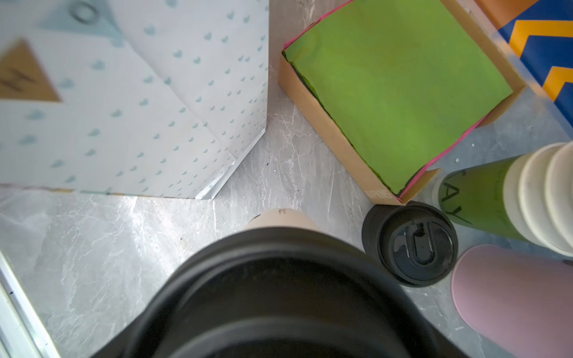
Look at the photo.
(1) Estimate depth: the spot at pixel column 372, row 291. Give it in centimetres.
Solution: I'd estimate 6.2 cm.
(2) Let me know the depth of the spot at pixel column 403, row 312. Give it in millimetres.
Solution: About 63 mm from the camera.
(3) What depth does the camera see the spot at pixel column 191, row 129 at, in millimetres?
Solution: About 120 mm from the camera.
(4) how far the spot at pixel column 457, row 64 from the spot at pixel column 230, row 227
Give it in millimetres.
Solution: About 339 mm.
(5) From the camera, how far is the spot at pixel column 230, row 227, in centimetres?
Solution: That's 25.8 cm.
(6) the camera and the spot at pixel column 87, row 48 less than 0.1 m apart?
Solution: yes
